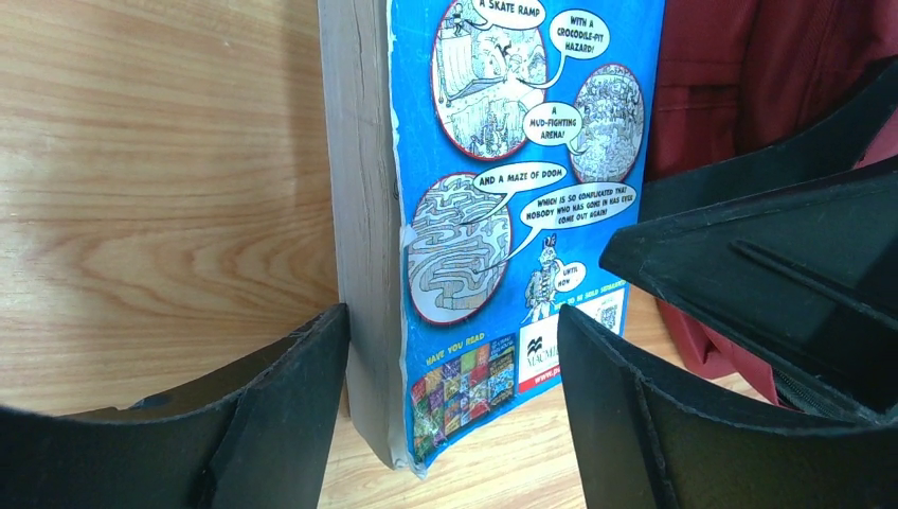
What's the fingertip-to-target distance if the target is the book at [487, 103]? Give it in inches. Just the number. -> 2.6
